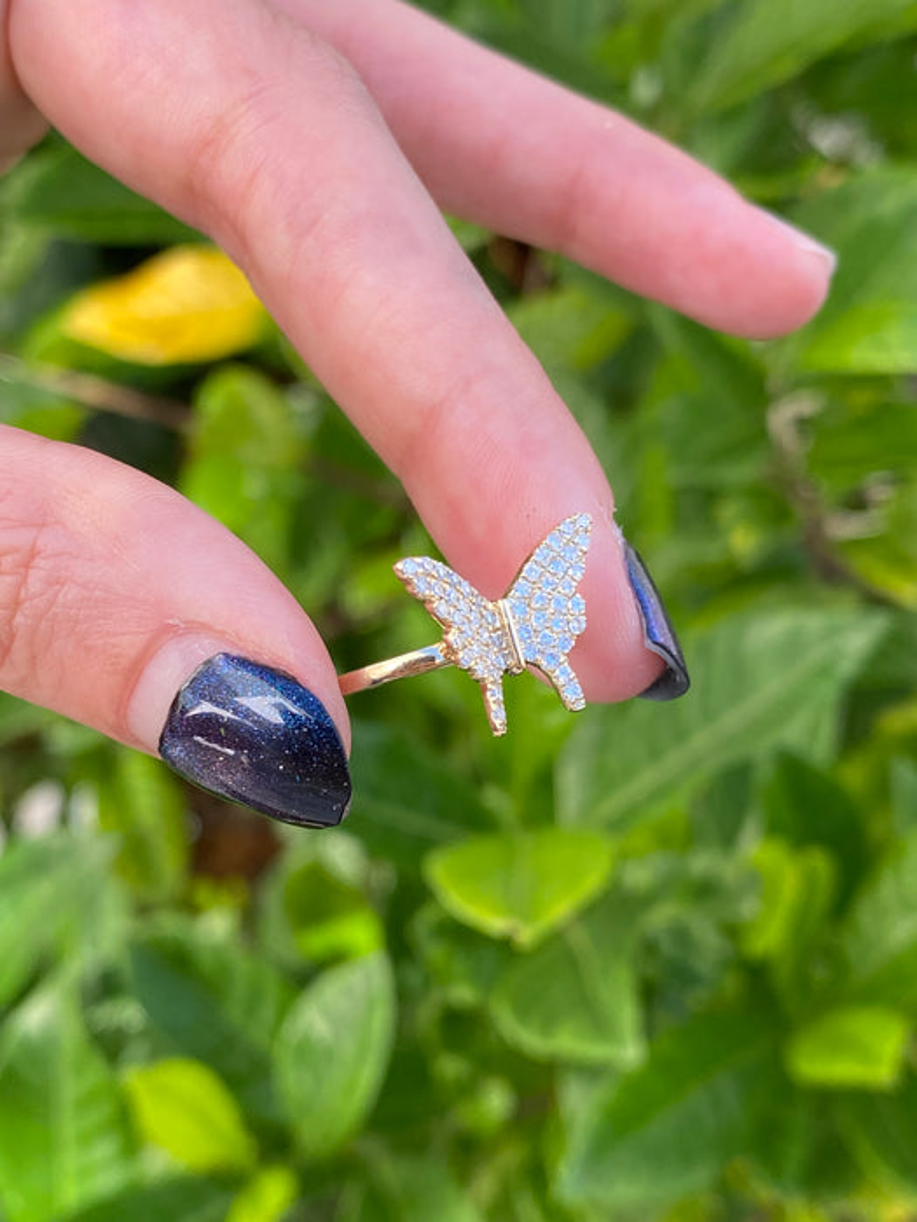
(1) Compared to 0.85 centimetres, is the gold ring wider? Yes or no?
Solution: Yes
